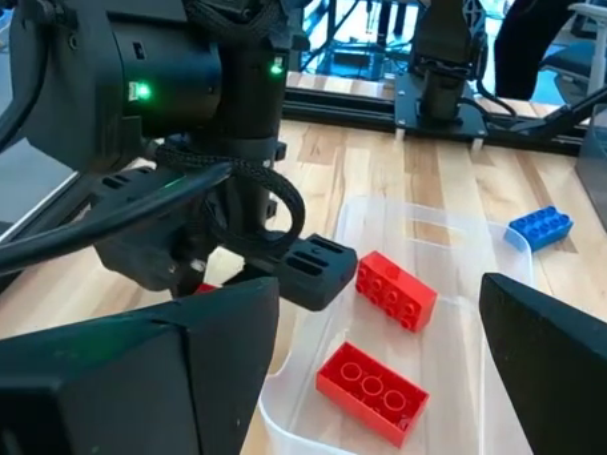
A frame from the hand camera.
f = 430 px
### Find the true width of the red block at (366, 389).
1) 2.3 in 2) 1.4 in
2

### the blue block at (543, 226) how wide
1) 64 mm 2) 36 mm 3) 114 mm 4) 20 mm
2

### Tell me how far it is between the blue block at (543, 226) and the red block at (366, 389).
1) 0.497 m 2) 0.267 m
2

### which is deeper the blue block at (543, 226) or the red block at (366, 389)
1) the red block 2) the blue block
2

